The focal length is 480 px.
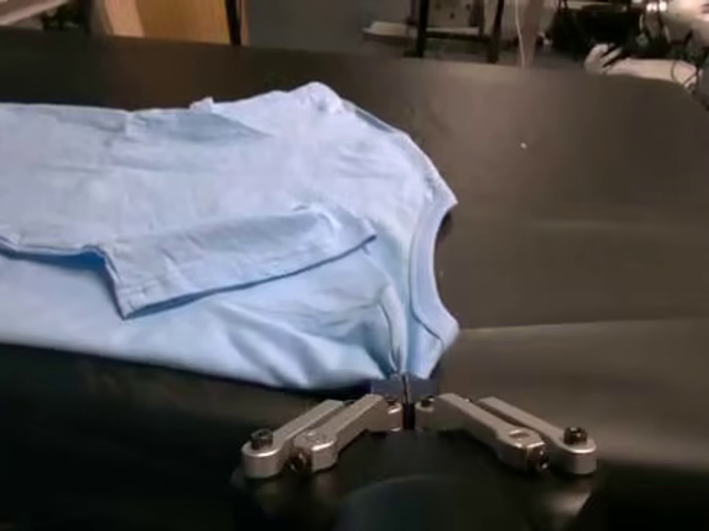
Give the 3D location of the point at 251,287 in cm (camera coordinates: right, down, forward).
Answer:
(-6.5, 1.4, 30.7)

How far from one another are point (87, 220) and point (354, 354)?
0.780 feet

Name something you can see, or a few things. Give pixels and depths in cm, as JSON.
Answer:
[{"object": "T-shirt", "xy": [176, 218], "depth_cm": 36.8}]

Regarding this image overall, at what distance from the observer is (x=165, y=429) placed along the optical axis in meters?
0.246

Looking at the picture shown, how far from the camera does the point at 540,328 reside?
299 mm

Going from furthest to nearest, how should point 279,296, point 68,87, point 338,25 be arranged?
point 338,25
point 68,87
point 279,296

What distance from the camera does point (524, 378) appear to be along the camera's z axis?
270mm

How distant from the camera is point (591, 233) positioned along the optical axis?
0.378 metres

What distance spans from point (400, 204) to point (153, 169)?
21.9 centimetres

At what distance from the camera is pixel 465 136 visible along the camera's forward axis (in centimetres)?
50.0

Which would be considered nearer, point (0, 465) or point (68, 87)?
point (0, 465)

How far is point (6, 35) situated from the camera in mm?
709

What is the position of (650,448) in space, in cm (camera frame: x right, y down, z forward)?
(15.4, 9.5, 23.7)

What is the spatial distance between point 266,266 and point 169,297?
6.2cm

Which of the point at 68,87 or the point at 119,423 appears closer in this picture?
the point at 119,423

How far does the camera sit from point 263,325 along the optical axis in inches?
10.96

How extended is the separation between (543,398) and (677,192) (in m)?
0.294

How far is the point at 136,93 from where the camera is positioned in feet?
1.859
